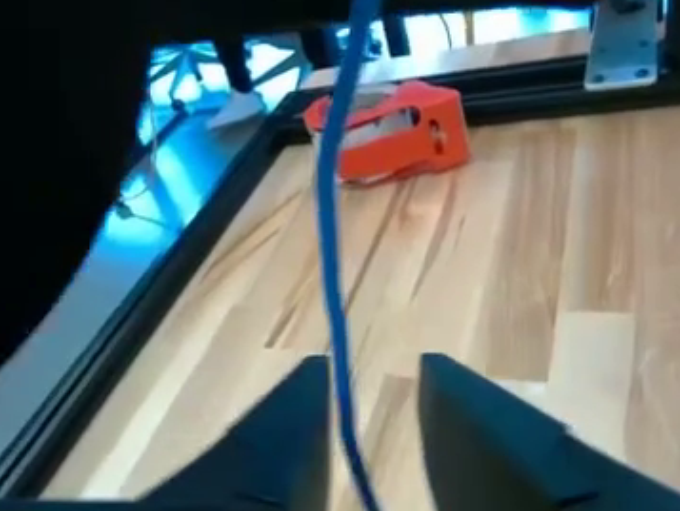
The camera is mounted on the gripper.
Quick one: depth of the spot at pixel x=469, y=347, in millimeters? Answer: approx. 354 millimeters
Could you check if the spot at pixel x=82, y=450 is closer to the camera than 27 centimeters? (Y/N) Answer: N
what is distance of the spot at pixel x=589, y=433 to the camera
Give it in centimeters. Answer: approx. 29.1 centimeters
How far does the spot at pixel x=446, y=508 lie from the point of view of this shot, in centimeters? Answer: approx. 9.1 centimeters
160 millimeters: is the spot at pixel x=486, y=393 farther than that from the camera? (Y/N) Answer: N
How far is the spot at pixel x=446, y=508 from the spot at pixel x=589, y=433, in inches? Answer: approx. 9.0 inches
